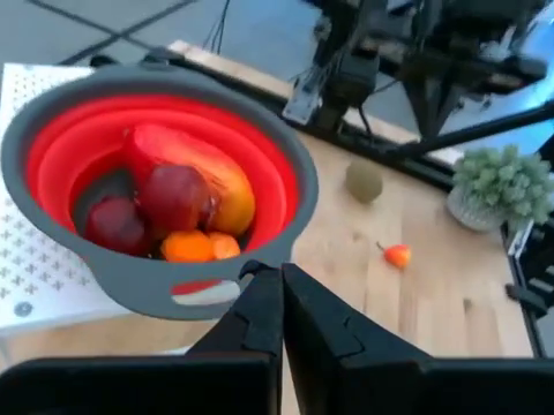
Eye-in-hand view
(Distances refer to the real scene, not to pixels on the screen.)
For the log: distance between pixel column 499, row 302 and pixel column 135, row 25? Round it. 305 cm
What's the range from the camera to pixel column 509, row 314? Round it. 55 cm
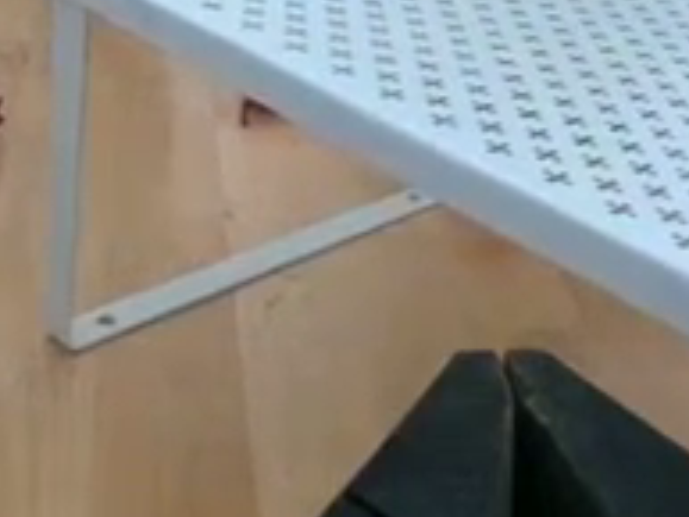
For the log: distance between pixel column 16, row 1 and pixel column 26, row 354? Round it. 33 cm
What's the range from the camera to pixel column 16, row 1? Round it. 66 cm
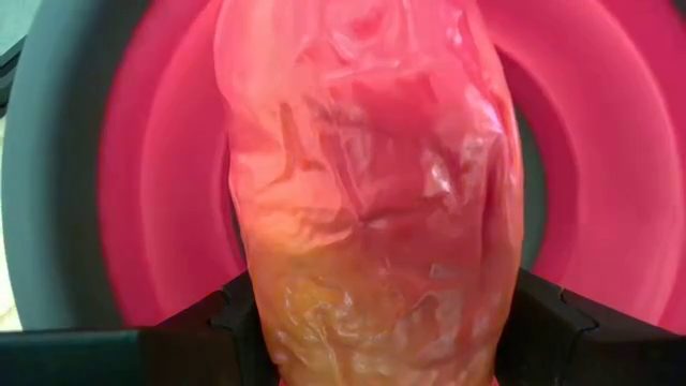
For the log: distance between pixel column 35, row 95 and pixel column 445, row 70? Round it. 8 cm
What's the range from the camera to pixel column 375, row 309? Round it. 6 cm
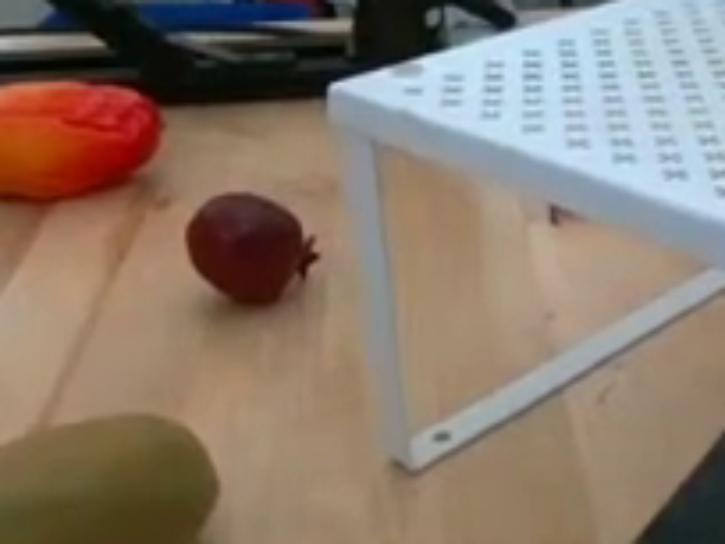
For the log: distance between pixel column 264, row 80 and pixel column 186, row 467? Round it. 43 cm
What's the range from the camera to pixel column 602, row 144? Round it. 28 cm
